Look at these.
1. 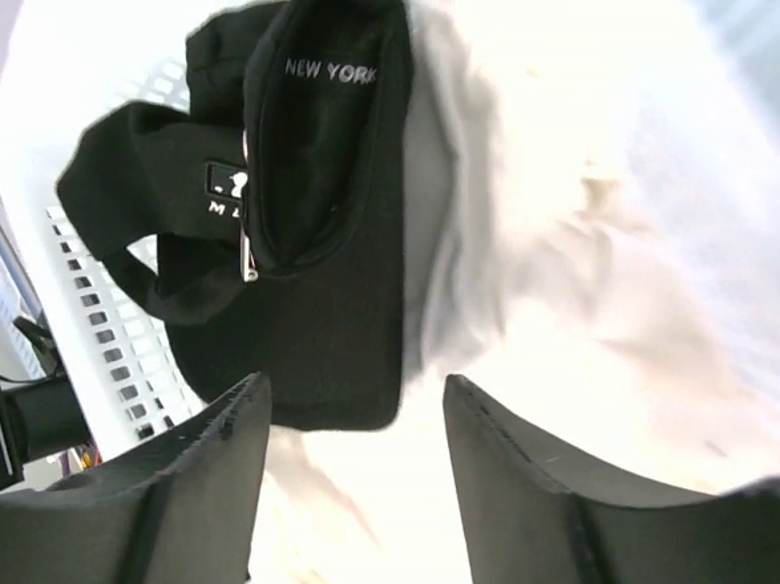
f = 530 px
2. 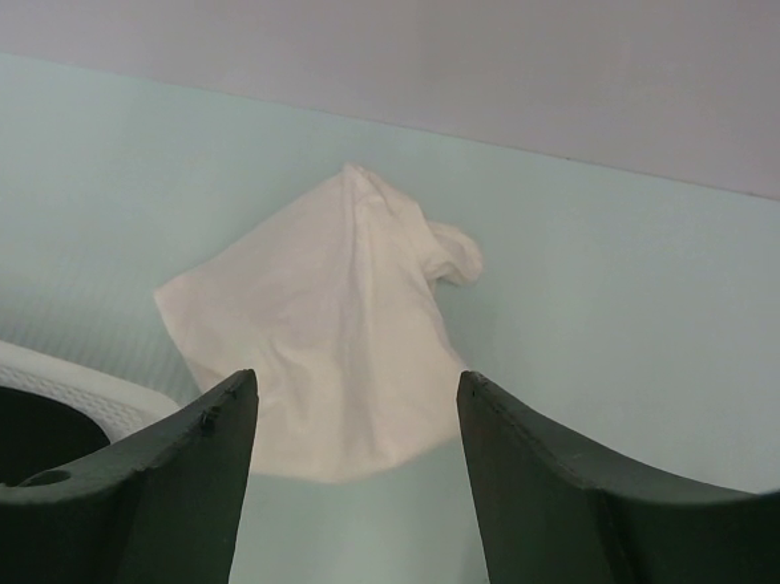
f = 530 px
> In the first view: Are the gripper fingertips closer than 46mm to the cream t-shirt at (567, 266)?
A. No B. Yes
A.
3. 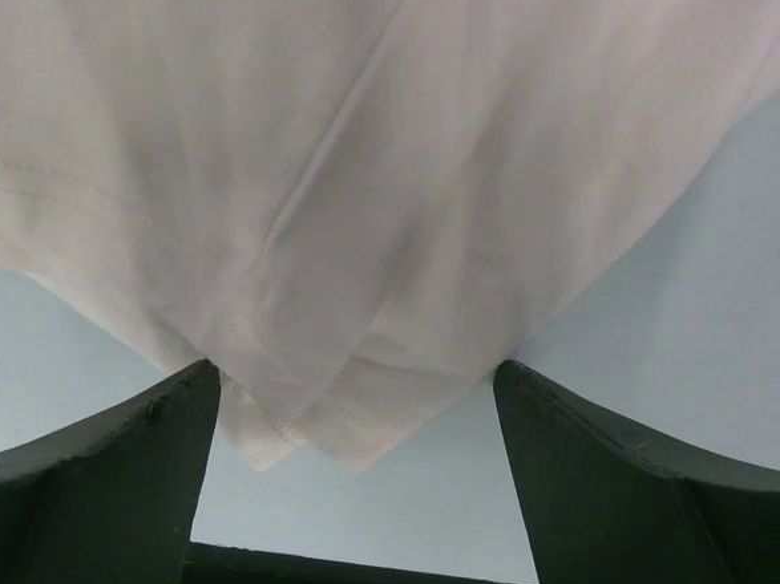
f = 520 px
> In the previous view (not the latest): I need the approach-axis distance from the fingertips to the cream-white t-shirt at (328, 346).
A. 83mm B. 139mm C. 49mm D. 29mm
B.
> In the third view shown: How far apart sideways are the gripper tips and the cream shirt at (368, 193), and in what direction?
3mm right
